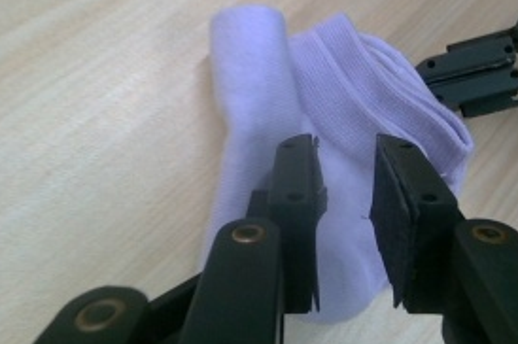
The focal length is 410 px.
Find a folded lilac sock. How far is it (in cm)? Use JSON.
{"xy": [329, 78], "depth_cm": 11.8}
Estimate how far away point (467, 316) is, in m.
0.064
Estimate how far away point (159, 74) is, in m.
0.138
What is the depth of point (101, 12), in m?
0.135
